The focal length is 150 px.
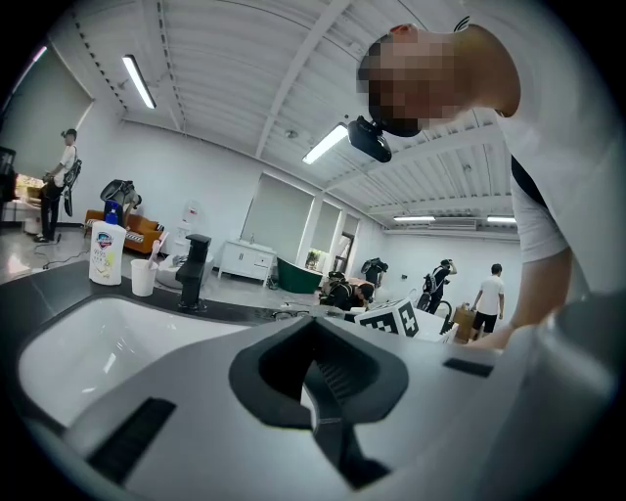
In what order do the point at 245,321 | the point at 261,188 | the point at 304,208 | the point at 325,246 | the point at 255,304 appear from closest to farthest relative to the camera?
the point at 245,321, the point at 255,304, the point at 261,188, the point at 304,208, the point at 325,246

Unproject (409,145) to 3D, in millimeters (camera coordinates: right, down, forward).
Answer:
(1463, -1541, 1720)

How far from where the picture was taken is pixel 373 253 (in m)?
4.877

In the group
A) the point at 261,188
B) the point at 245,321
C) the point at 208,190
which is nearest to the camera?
the point at 245,321

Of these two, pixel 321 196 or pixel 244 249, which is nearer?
pixel 244 249

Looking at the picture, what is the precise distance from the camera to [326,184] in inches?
148.15

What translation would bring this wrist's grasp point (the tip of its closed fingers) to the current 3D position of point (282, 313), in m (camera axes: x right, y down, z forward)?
(-0.109, 0.170, 0.355)

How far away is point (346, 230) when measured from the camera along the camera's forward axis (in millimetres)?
4579

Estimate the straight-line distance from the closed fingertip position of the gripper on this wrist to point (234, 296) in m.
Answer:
2.420

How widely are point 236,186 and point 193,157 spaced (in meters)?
1.213

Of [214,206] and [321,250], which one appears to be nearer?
[214,206]

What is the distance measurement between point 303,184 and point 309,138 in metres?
1.564

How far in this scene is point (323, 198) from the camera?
161.26 inches

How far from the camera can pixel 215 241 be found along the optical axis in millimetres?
2896

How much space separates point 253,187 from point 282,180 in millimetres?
746

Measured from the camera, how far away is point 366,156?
233.1cm

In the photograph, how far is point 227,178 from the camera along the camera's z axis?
286.3cm

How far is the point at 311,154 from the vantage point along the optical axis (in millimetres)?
2228

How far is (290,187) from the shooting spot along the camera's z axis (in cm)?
367.0

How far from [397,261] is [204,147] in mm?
6316

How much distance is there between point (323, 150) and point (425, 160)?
171.0cm

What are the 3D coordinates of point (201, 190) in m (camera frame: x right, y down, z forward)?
(-2.377, -1.230, 2.625)

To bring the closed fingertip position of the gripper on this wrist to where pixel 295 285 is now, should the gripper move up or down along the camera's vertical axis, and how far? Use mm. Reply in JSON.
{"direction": "down", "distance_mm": 776}

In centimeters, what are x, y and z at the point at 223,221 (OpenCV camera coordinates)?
(-196.6, -56.9, 295.1)

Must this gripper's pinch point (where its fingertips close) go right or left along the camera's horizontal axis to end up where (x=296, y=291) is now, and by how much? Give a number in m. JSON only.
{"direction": "left", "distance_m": 0.351}

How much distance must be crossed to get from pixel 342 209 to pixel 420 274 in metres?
3.139

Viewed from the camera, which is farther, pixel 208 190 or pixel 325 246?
pixel 325 246
